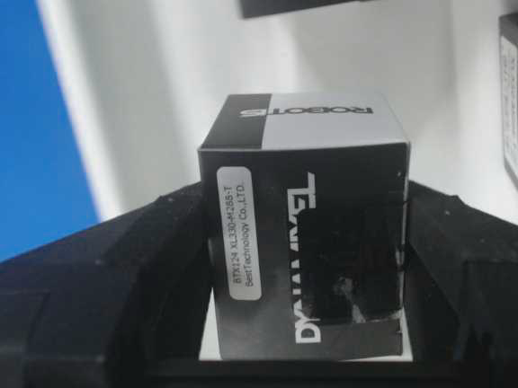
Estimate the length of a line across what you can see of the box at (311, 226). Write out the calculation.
True span ≈ 4.2 cm
Endpoints: (209, 226), (405, 226)
Apparent span = 405 − 209 = 196 px
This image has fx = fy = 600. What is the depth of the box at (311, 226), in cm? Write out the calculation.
Depth = focal length × true span / apparent span = 600 × 4.2 / 196 = 12.9 cm
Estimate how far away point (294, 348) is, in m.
0.14
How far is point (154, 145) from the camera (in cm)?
22.0
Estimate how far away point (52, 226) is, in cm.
26.5
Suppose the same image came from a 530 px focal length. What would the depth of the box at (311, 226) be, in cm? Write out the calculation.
Depth = focal length × true span / apparent span = 530 × 4.2 / 196 = 11.4 cm
